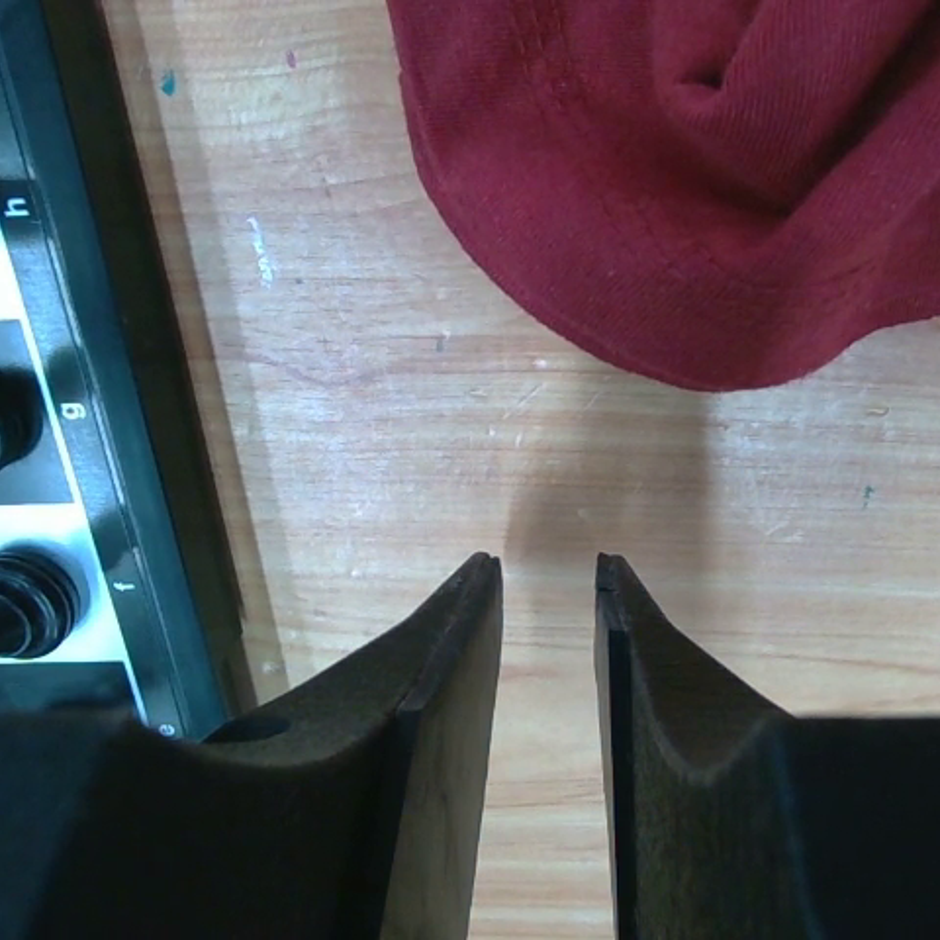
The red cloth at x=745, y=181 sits 7.6 cm from the gripper's fingertips.
